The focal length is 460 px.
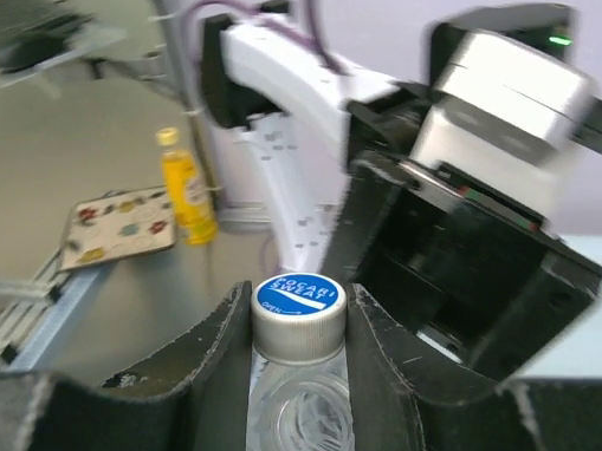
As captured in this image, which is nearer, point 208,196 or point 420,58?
point 420,58

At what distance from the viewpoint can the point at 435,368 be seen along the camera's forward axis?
81 mm

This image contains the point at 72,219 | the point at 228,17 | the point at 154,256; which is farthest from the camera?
the point at 72,219

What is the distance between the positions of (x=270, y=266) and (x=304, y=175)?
0.30 meters

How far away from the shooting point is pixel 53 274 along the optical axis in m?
0.83

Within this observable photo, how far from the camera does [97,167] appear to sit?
3.327 feet

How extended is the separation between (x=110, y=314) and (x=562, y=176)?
0.73 metres

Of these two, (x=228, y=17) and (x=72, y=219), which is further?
(x=72, y=219)

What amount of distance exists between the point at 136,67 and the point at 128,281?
1.190ft

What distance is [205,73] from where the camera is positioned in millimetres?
473

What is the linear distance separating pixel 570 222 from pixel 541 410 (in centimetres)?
93.4

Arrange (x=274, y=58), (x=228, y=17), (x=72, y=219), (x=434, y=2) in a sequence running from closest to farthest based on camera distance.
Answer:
(x=274, y=58)
(x=228, y=17)
(x=434, y=2)
(x=72, y=219)

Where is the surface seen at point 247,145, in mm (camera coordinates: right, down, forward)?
(-59, -88, 515)

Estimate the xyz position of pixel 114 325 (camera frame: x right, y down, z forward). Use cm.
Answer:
(-30.0, 16.0, 73.8)

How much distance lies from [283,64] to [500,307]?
270 millimetres

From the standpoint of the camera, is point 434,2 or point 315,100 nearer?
point 315,100

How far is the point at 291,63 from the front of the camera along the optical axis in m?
0.38

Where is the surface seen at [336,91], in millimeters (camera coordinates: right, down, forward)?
(26, -98, 340)

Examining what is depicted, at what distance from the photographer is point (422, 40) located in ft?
2.24

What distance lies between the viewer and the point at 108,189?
1.04 metres

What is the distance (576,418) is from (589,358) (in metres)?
0.69

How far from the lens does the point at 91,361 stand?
0.69m

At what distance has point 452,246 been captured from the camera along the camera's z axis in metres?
0.20
